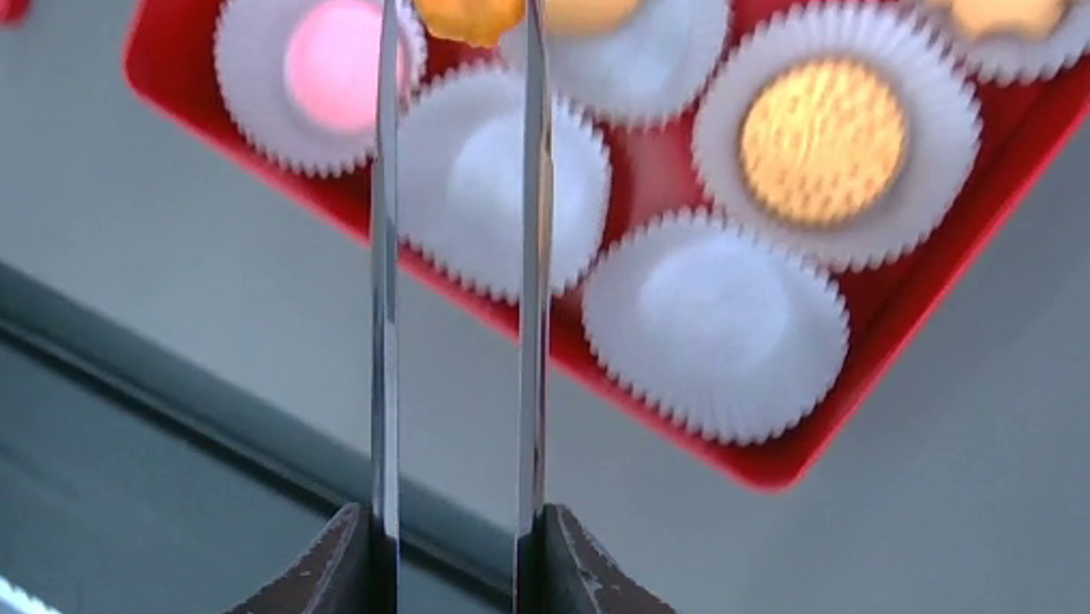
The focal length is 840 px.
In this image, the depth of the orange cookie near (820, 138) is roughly 25.5 cm.
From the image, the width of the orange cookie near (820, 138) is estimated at 4.8 cm.
